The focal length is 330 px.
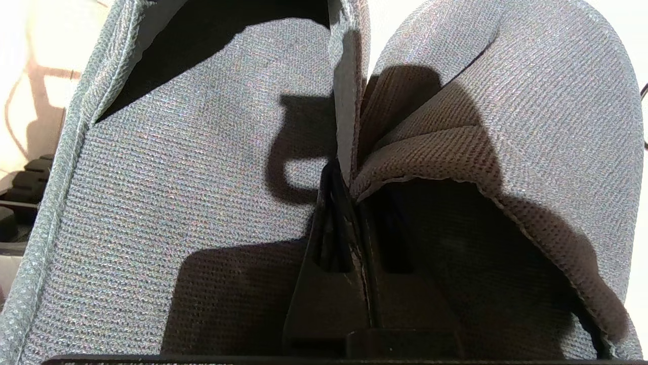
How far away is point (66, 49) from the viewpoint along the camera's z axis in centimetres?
39.6

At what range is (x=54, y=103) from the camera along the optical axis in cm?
42.6

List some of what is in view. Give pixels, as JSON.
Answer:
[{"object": "grey-blue slippers", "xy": [202, 178]}]

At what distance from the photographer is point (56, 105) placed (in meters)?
0.426
